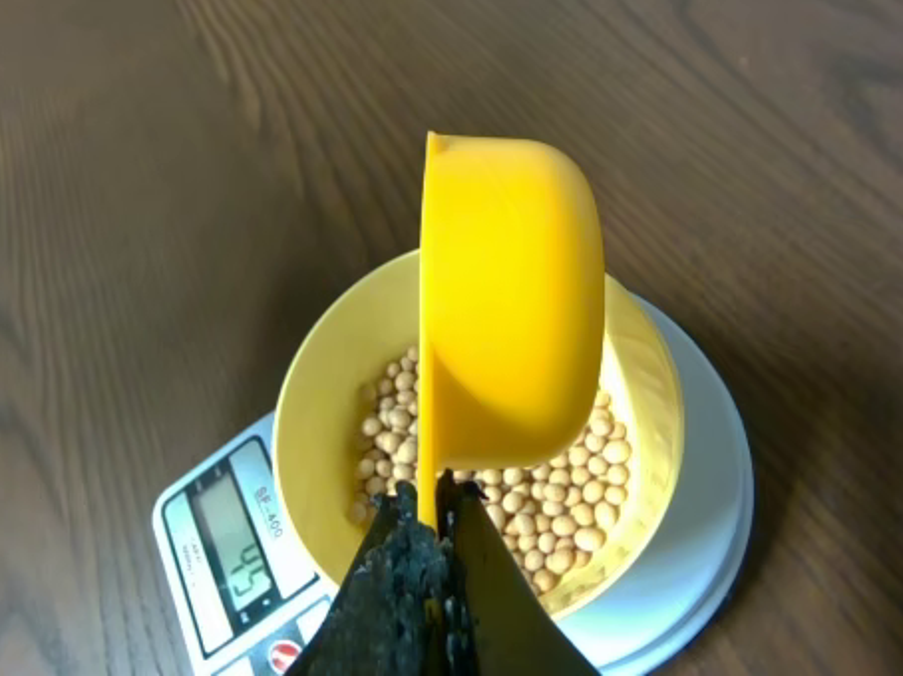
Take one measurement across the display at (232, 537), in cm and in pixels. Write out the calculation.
Physical size: about 5.1 cm
Edges: (214, 483), (253, 600)
Size in the image = sqrt((253 - 214)^2 + (600 - 483)^2) = 123 px
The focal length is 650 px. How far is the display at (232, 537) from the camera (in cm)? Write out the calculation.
Distance from the camera = focal length * physical size / size in the image = 650 * 5.1 / 123 = 27.0 cm
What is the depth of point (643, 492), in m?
0.190
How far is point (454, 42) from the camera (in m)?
0.395
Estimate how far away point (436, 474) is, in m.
0.091
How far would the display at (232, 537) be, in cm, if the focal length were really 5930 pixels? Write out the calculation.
Distance from the camera = focal length * physical size / size in the image = 5930 * 5.1 / 123 = 245.9 cm
